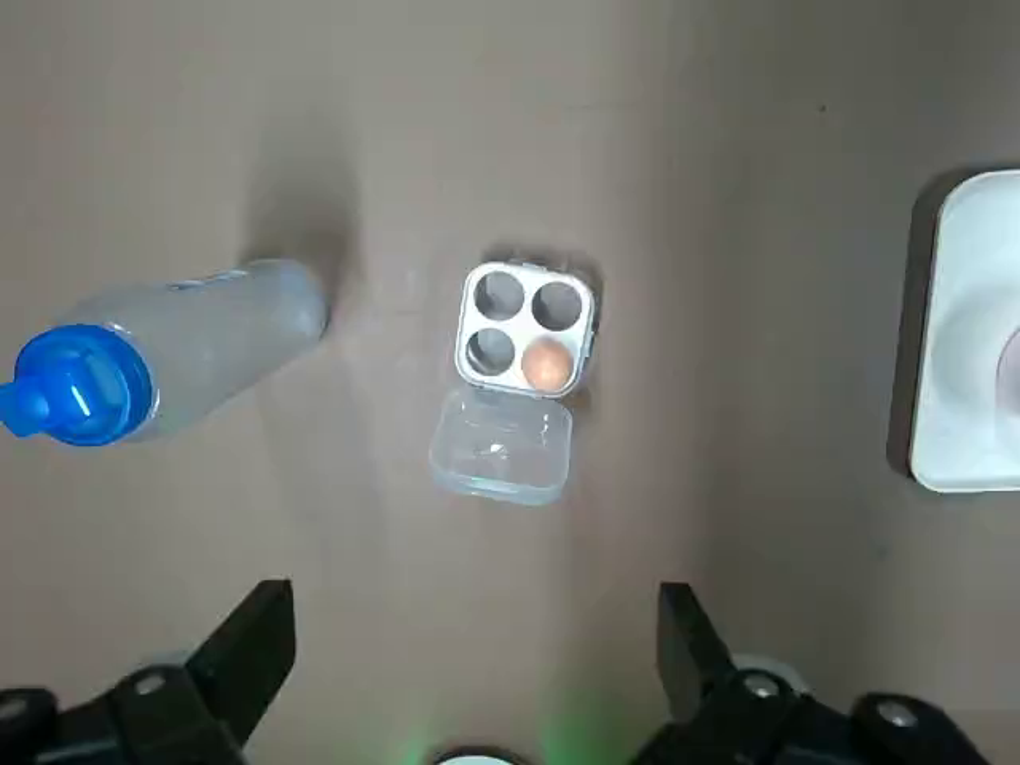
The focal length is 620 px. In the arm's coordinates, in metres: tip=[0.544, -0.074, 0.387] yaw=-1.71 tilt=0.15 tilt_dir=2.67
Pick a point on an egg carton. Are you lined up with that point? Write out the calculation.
Egg carton: pixel (515, 303)
Where the gripper would land: (531, 335)
Error right in the image ≈ -0.015 m
Error up in the image ≈ 0.024 m
Image right, in the arm's axes = (cos(yaw), sin(yaw)) = (cos(-1.71), sin(-1.71)) = (-0.139, -0.990)
Image up, in the arm's axes = (-sin(yaw), cos(yaw)) = (0.990, -0.139)
Move = error right × image right + error up × image up = -0.015 × (-0.139, -0.990) + 0.024 × (0.990, -0.139) = (0.026, 0.012) m
Target = tip + move = (0.544, -0.074) + (0.026, 0.012) = (0.570, -0.062) m
Length of the move = √(0.026² + 0.012²) = 0.029 m
Lined up (within 0.02 m)? 0.029 ≥ 0.02, so no
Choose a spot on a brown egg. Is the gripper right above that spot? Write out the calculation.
Brown egg: pixel (547, 362)
Where the gripper would land: (531, 335)
Error right in the image ≈ 0.013 m
Error up in the image ≈ -0.017 m
Image right, in the arm's axes = (cos(yaw), sin(yaw)) = (cos(-1.71), sin(-1.71)) = (-0.139, -0.990)
Image up, in the arm's axes = (-sin(yaw), cos(yaw)) = (0.990, -0.139)
Move = error right × image right + error up × image up = 0.013 × (-0.139, -0.990) + (-0.017) × (0.990, -0.139) = (-0.019, -0.011) m
Target = tip + move = (0.544, -0.074) + (-0.019, -0.011) = (0.525, -0.085) m
Length of the move = √((-0.019)² + (-0.011)²) = 0.022 m
Lined up (within 0.02 m)? 0.022 ≥ 0.02, so no
